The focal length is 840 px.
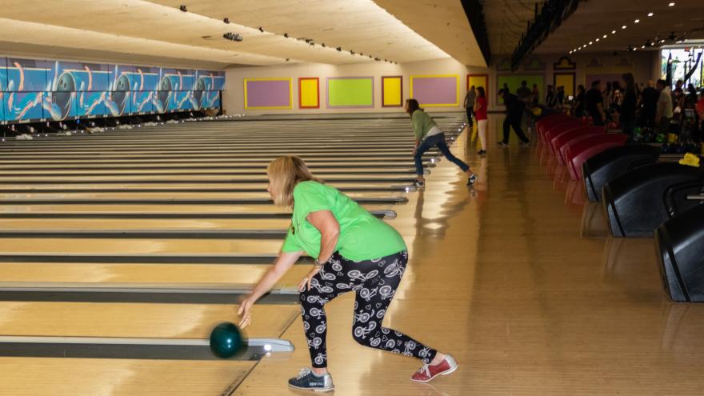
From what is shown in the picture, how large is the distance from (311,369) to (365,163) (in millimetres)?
11126

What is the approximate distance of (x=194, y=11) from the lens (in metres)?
17.0

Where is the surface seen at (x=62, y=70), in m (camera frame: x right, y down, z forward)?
(-8.95, -3.95, 25.89)

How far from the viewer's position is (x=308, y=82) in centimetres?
4394

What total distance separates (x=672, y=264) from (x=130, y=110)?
91.5 ft

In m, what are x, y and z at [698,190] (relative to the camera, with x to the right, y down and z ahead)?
(2.70, -0.06, 6.52)

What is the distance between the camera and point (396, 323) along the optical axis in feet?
15.9

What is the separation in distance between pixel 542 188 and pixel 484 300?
19.6ft

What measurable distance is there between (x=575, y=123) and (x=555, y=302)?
10674 mm

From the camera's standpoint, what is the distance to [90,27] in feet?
63.3

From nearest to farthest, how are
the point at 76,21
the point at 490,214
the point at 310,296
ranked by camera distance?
the point at 310,296 < the point at 490,214 < the point at 76,21

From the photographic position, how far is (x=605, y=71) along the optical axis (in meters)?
42.2

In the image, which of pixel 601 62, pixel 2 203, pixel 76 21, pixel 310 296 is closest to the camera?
pixel 310 296

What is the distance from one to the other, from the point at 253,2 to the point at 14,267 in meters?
10.8

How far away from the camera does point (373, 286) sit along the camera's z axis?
3.65 meters

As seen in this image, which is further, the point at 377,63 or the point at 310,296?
the point at 377,63

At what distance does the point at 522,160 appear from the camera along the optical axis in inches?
602

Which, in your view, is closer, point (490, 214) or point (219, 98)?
point (490, 214)

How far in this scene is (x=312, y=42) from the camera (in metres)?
27.6

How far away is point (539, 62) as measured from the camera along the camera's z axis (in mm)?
42938

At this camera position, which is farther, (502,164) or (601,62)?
(601,62)

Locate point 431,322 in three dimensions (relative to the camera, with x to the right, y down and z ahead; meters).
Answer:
(0.46, 0.72, 4.86)

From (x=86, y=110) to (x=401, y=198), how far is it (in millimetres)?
19824
